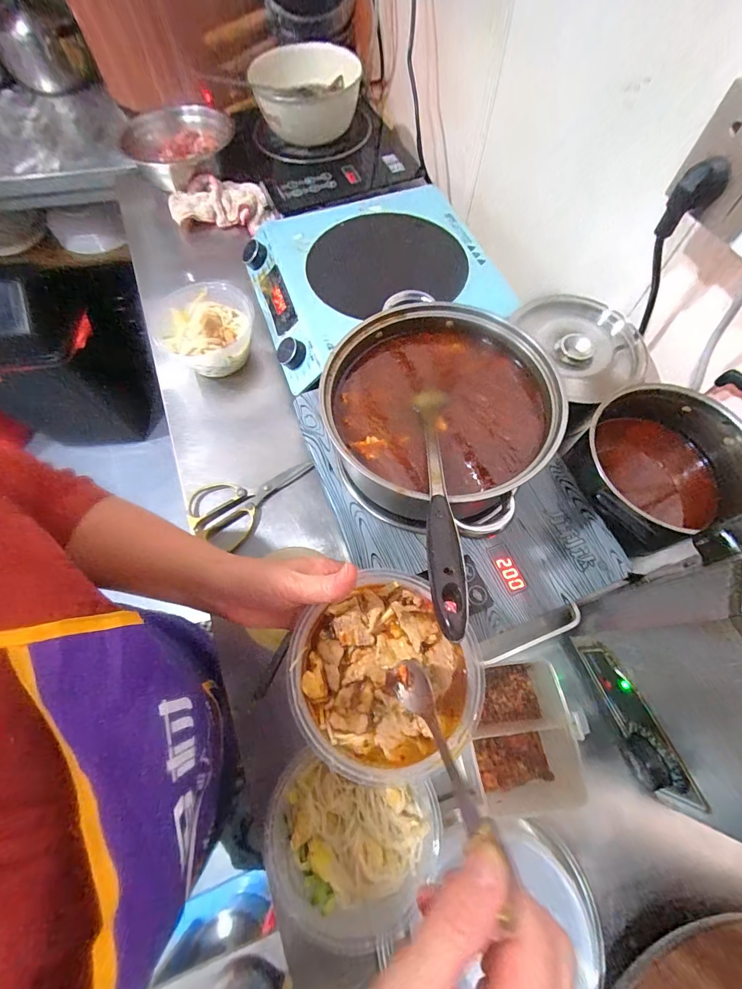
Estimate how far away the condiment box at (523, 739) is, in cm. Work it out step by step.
Endpoints: (528, 662), (527, 816)
True size ~ 14.8 cm
Size in pixels = sqrt((528 - 527)**2 + (816 - 662)**2) = 154 px
Focal length ~ 390 px
Distance = focal length * true size / size in pixels = 390 * 14.8 / 154 = 37.5 cm
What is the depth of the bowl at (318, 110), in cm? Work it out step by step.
Endpoints: (246, 78), (362, 78)
True size ~ 21.0 cm
Size in pixels = 362 - 246 = 116 px
Distance = focal length * true size / size in pixels = 390 * 21.0 / 116 = 70.6 cm
